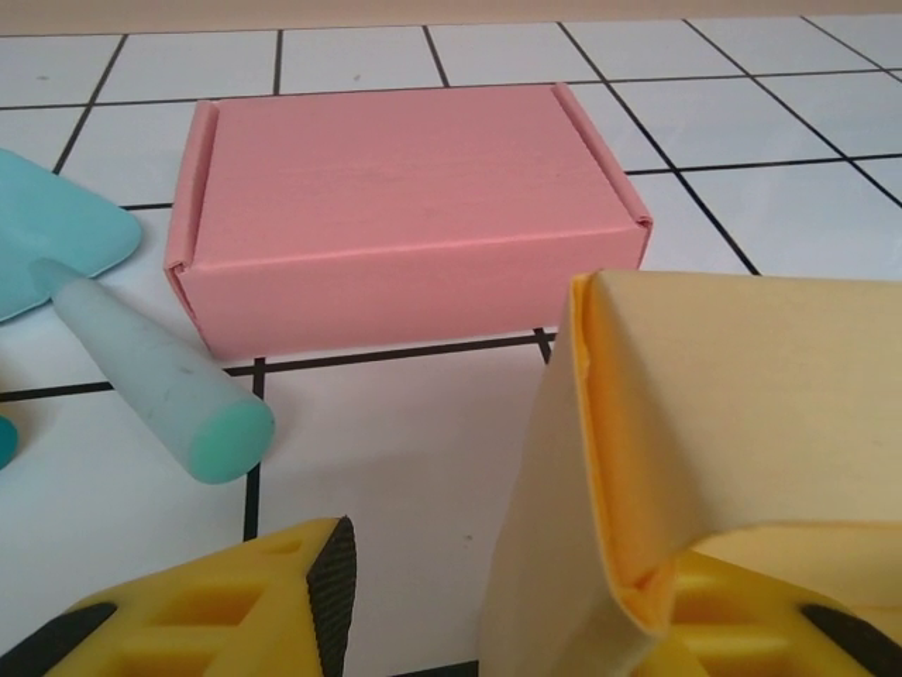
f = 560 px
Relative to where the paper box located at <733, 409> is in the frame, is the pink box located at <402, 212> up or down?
Up.
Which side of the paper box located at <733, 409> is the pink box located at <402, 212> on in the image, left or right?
Left.
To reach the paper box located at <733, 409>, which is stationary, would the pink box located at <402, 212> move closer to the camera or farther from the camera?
Closer.
